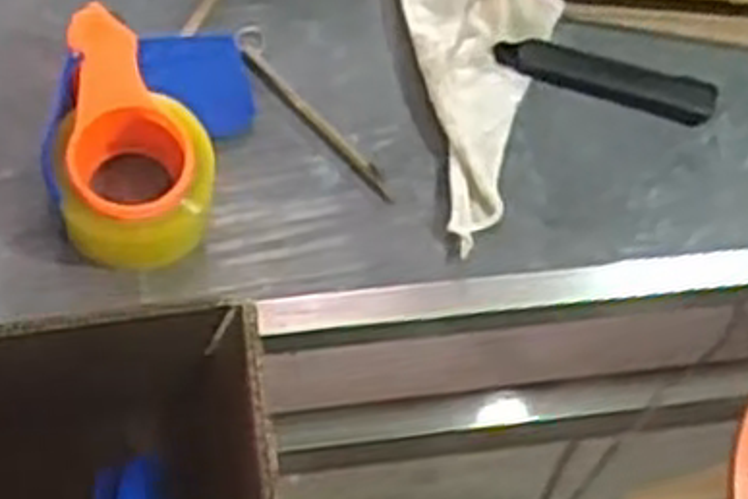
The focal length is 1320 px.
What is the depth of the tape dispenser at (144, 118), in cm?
84.9
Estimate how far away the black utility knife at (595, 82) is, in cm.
90.0
